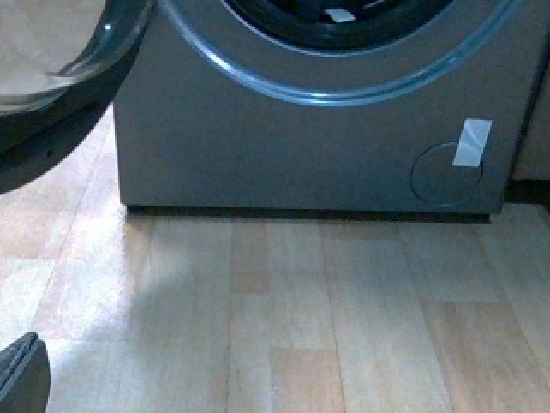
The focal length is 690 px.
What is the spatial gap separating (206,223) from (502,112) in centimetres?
48.2

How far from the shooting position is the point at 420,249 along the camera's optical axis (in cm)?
111.4

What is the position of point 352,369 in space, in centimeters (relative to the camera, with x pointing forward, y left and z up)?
(84.9, -9.6, -20.4)

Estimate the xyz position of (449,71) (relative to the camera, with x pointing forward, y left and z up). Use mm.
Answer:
(955, -240, 186)

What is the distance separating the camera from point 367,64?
94.8 cm

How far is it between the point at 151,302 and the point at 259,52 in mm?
368

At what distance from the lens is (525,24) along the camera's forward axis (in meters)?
0.925

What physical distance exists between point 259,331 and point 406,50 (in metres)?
0.427

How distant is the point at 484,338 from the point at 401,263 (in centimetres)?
19.1

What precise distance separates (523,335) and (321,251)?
1.049 ft

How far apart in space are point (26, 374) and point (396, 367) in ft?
2.663

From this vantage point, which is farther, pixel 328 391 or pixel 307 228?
pixel 307 228

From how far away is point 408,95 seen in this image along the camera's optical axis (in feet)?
3.188

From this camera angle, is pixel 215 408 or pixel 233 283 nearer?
pixel 215 408

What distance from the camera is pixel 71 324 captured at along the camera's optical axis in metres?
0.871

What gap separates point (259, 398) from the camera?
792mm

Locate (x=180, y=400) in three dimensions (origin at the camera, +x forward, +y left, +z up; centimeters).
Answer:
(78.1, 10.9, -22.4)

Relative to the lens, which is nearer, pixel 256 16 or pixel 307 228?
pixel 256 16

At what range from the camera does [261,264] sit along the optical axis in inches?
40.32

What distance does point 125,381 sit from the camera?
0.795m

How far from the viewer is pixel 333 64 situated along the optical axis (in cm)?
94.5
